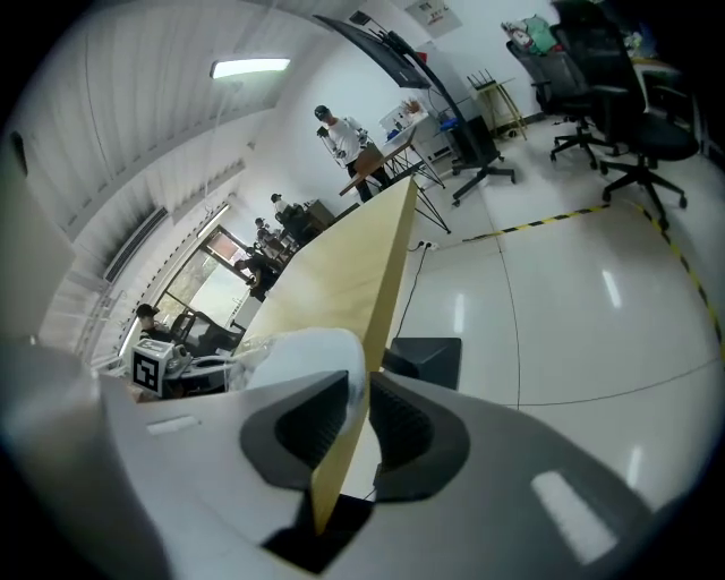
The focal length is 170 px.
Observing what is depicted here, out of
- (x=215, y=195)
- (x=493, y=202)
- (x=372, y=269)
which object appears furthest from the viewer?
(x=215, y=195)

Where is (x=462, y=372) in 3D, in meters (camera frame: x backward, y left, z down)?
(-0.650, -0.452, 0.376)

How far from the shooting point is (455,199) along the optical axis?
1.292 metres

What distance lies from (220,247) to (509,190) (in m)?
6.135

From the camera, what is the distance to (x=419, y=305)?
41.20 inches

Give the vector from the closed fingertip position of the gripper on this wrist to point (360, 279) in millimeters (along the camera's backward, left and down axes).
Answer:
(-112, -7, -64)

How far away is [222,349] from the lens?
1386 mm

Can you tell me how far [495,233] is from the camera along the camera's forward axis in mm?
915

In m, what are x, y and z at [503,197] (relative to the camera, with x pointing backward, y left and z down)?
(-1.000, -1.098, -0.697)

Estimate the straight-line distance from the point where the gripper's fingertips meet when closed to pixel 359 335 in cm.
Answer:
5.3

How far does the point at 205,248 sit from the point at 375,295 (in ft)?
19.117

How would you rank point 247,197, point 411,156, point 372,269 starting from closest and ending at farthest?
point 372,269, point 411,156, point 247,197

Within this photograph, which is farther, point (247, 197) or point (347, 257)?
point (247, 197)

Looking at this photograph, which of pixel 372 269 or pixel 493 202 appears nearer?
pixel 372 269

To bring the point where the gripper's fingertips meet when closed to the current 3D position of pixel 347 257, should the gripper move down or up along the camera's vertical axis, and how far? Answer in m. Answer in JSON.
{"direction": "up", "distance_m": 0.106}

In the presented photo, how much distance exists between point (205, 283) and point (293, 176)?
3.694 metres

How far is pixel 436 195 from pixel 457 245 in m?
0.929

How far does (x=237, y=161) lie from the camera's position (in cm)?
301.6

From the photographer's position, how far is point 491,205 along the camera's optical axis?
3.465 feet

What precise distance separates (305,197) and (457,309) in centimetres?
400.8

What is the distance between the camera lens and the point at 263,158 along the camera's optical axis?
3008 mm

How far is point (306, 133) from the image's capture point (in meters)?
2.444

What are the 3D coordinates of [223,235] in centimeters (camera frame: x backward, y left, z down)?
(-416.0, 408.3, -157.3)

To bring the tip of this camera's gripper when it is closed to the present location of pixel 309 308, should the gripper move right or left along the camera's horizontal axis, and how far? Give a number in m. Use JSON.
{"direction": "left", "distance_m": 0.078}

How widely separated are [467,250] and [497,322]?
0.540 m

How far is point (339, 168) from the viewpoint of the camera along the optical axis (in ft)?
9.523

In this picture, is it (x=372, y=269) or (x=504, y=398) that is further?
(x=504, y=398)
